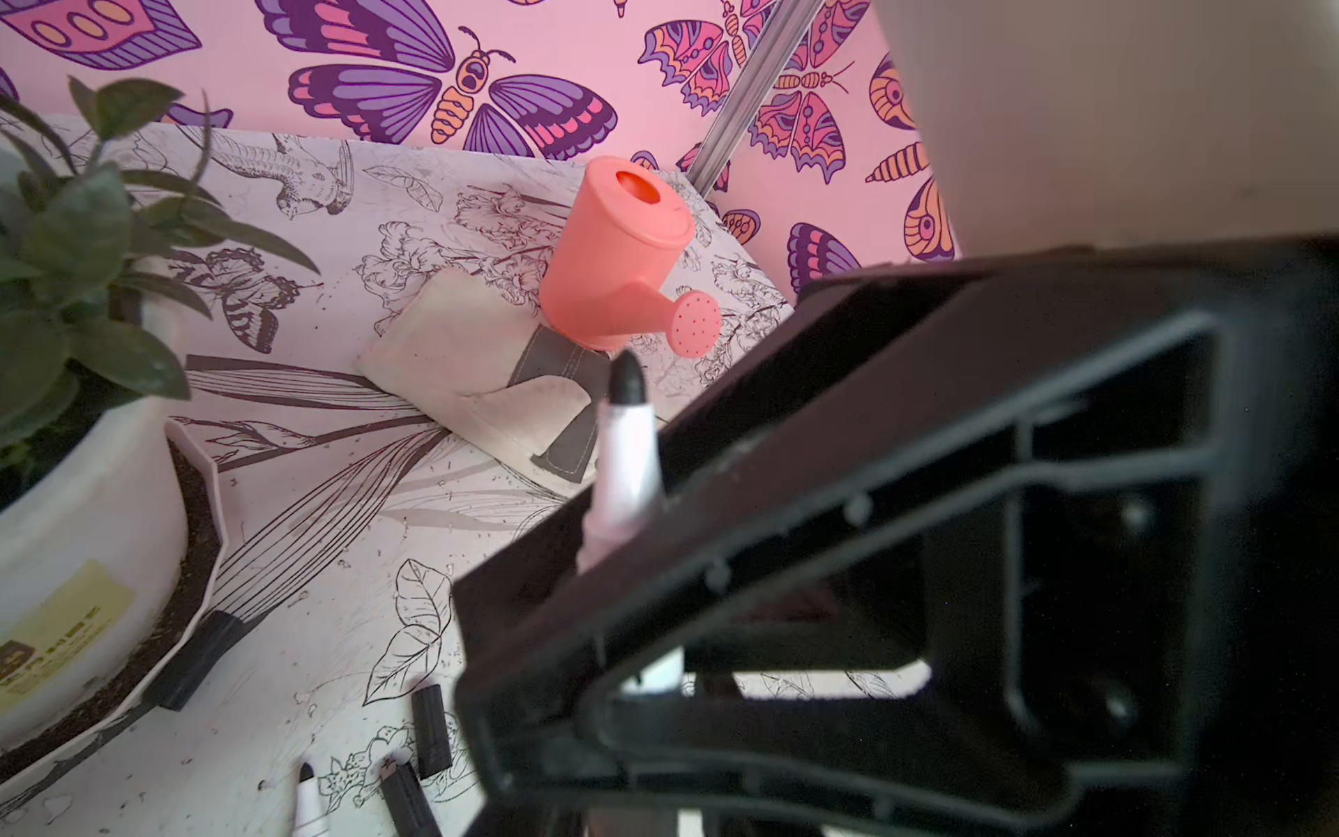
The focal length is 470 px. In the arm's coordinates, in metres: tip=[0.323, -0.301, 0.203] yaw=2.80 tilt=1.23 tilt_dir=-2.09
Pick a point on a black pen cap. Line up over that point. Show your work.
Black pen cap: pixel (406, 800)
Going straight down, the gripper lands at: (457, 784)
Offset right in the image ≈ -0.021 m
Offset up in the image ≈ -0.006 m
Image right, in the arm's axes = (cos(yaw), sin(yaw)) = (cos(2.80), sin(2.80)) = (-0.942, 0.335)
Image up, in the arm's axes = (-sin(yaw), cos(yaw)) = (-0.335, -0.942)
Move = offset right × image right + offset up × image up = -0.021 × (-0.942, 0.335) + (-0.006) × (-0.335, -0.942) = (0.022, -0.001) m
Target = tip + move = (0.323, -0.301) + (0.022, -0.001) = (0.345, -0.302) m
Length of the move = √(0.022² + (-0.001)²) = 0.022 m
Lined up before the move (within 0.02 m)? 0.022 ≥ 0.02, so no
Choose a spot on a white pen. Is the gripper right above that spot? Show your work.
White pen: pixel (309, 792)
Going straight down, the gripper lands at: (457, 784)
Offset right in the image ≈ -0.059 m
Offset up in the image ≈ -0.005 m
Image right, in the arm's axes = (cos(yaw), sin(yaw)) = (cos(2.80), sin(2.80)) = (-0.942, 0.335)
Image up, in the arm's axes = (-sin(yaw), cos(yaw)) = (-0.335, -0.942)
Move = offset right × image right + offset up × image up = -0.059 × (-0.942, 0.335) + (-0.005) × (-0.335, -0.942) = (0.057, -0.015) m
Target = tip + move = (0.323, -0.301) + (0.057, -0.015) = (0.380, -0.316) m
Length of the move = √(0.057² + (-0.015)²) = 0.059 m
Lined up (within 0.02 m)? 0.059 ≥ 0.02, so no
